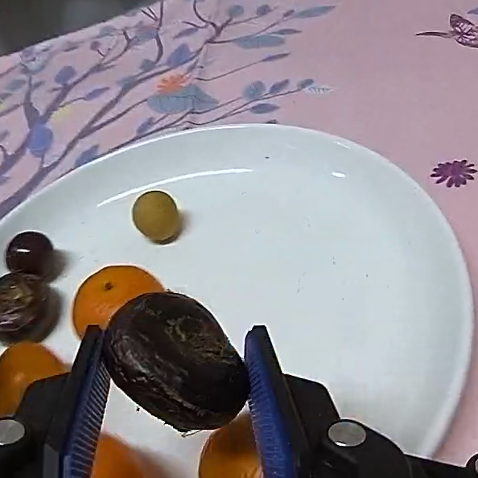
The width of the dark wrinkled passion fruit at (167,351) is 37 millimetres.
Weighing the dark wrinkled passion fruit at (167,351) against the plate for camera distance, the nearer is the dark wrinkled passion fruit.
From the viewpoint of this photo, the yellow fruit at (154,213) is 265 millimetres away.
